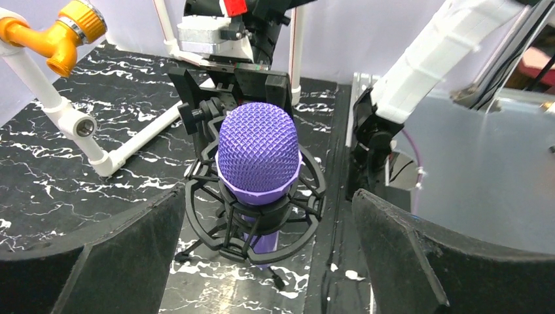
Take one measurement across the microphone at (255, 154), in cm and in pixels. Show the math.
Real size ≈ 5.1 cm
Edge pixels: (218, 177), (296, 129)
Size in the image = √((296 − 218)² + (177 − 129)²) = 92 px
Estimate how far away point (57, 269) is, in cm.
6.1
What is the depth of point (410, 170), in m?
0.558
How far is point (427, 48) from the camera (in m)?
0.359
